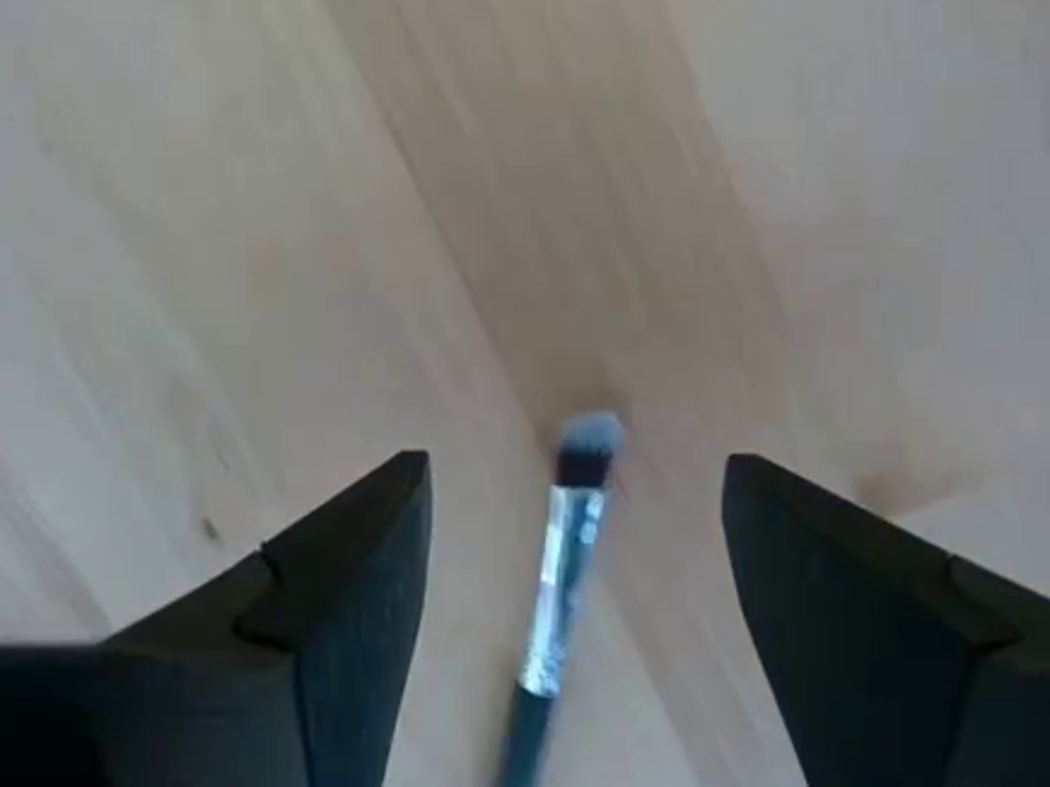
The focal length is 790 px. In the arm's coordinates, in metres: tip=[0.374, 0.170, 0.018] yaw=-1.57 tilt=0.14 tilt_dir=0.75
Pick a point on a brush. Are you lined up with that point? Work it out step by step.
Brush: at (595, 430)
Where the gripper would land: (589, 417)
Gap right in the image ≈ 0.001 m
Gap up in the image ≈ -0.002 m
Image right, in the arm's axes = (cos(yaw), sin(yaw)) = (cos(-1.57), sin(-1.57)) = (0.001, -1.000)
Image up, in the arm's axes = (-sin(yaw), cos(yaw)) = (1.000, 0.001)
Move = gap right × image right + gap up × image up = 0.001 × (0.001, -1.000) + (-0.002) × (1.000, 0.001) = (-0.002, -0.001) m
New position = tip + move = (0.374, 0.170) + (-0.002, -0.001) = (0.372, 0.169) m
Distance to move = √((-0.002)² + (-0.001)²) = 0.002 m
Lined up (within 0.02 m)? 0.002 < 0.02, so yes
